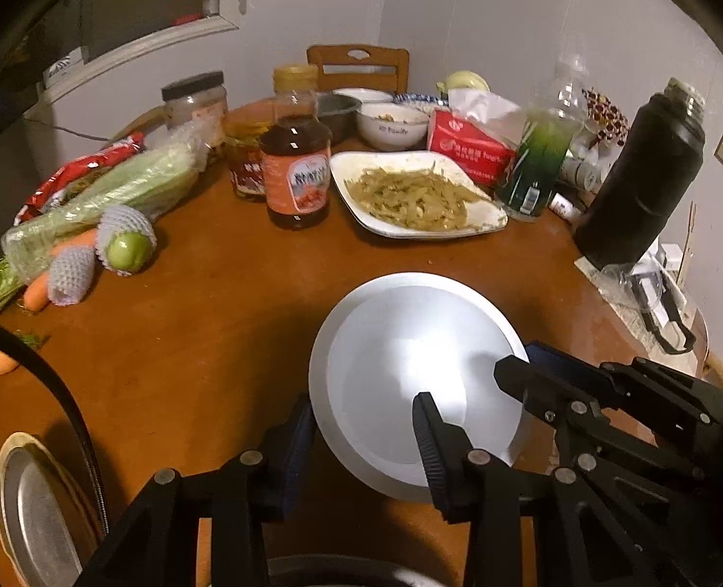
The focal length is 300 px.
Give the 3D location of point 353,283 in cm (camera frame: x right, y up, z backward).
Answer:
(-0.6, 0.8, -24.2)

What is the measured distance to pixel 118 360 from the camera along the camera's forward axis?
0.17m

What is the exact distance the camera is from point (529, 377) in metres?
0.11

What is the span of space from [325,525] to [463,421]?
0.10 metres

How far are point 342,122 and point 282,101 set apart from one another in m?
0.20

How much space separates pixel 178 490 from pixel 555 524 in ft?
0.32

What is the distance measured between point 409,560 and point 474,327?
140 mm

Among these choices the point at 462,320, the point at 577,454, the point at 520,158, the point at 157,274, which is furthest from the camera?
the point at 520,158

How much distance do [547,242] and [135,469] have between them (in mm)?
464

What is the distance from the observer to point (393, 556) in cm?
11.8

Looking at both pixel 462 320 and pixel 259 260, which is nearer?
pixel 462 320

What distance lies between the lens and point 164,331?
196 millimetres

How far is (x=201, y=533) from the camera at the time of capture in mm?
111

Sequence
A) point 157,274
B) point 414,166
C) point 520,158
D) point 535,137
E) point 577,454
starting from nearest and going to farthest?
point 577,454 < point 157,274 < point 535,137 < point 520,158 < point 414,166

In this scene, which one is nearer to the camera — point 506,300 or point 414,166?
point 506,300

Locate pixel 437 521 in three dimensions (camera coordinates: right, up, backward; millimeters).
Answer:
(44, -131, -132)

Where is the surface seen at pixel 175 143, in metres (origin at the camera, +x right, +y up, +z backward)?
(-0.197, 0.166, -0.244)

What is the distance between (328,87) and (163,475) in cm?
116.5

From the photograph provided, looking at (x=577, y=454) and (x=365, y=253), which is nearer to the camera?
(x=577, y=454)

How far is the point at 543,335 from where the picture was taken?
0.740 feet

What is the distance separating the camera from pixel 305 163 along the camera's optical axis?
0.22 metres

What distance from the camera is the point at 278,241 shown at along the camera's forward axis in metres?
0.27

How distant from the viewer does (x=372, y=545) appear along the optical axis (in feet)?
0.40
